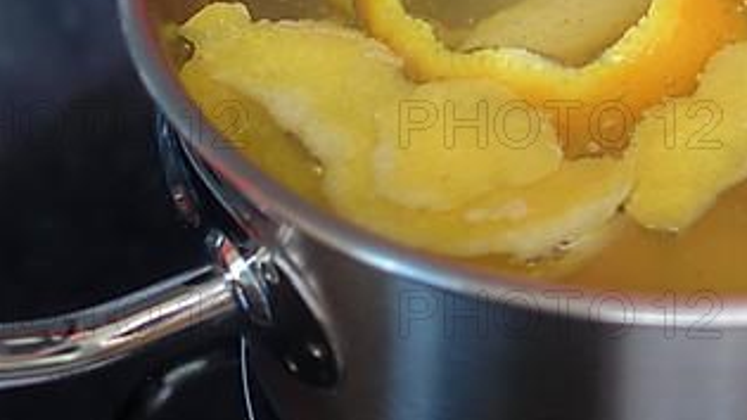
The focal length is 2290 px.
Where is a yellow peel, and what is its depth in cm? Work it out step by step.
Location: (494, 212)
Edges: (337, 212), (624, 200)
Span in the image = √((624 - 337)² + (212 - 200)²) = 287 px
True span ≈ 5.4 cm
Distance = focal length · true span / span in the image = 2290 · 5.4 / 287 = 43.1 cm
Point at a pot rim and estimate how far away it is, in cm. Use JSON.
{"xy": [648, 307], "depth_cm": 38.0}
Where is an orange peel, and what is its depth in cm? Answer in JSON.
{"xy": [537, 74], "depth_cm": 46.6}
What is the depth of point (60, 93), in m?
0.56
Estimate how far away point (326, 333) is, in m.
0.41
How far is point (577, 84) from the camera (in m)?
0.47
